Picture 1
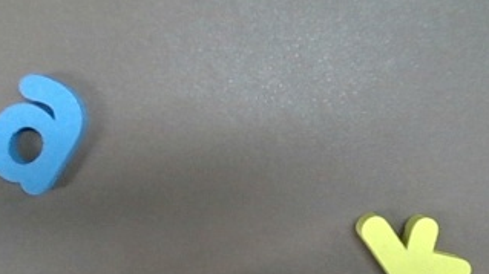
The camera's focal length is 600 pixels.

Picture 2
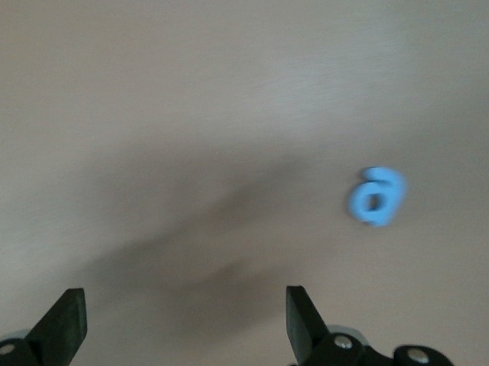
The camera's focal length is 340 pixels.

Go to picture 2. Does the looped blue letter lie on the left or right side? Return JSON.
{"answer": "right"}
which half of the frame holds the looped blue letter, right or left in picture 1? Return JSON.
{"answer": "left"}
